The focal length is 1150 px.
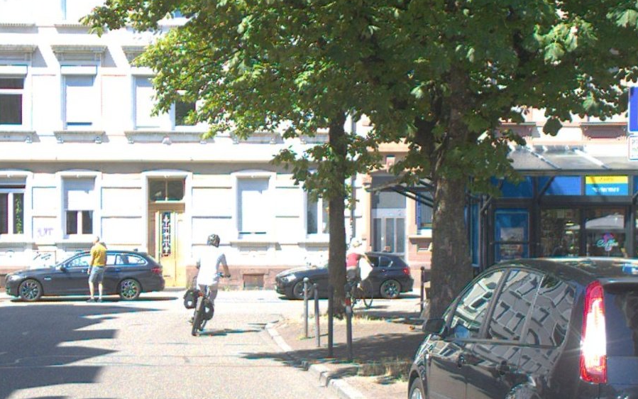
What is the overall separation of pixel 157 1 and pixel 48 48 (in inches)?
944

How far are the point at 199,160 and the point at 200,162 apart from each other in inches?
5.0

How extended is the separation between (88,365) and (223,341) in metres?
4.48

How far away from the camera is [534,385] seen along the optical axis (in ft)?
22.0

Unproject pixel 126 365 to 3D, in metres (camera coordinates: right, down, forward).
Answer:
(-2.72, 2.22, 15.95)

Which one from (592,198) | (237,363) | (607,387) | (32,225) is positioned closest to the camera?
(607,387)

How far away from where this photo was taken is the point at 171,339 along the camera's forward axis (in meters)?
20.2

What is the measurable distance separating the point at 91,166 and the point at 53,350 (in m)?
21.6

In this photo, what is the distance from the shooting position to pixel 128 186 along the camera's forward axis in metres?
39.1

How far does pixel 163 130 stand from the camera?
129 ft

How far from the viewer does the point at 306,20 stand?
54.9 ft

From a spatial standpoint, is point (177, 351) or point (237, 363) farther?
point (177, 351)

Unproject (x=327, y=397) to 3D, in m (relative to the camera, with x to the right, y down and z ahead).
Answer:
(0.10, 2.12, 12.85)

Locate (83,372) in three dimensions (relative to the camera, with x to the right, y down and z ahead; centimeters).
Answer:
(-310, 217, 1482)

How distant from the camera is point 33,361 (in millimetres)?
16347

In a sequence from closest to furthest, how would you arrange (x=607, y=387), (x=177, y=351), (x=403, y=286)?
(x=607, y=387), (x=177, y=351), (x=403, y=286)

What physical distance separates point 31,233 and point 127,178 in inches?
148

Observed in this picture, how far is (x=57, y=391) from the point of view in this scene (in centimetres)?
1287

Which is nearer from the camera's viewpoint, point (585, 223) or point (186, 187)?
point (585, 223)

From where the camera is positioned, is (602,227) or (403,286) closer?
(602,227)

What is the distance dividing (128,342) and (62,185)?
66.8 feet

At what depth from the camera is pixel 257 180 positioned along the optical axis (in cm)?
3998

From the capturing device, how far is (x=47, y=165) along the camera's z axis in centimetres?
3874
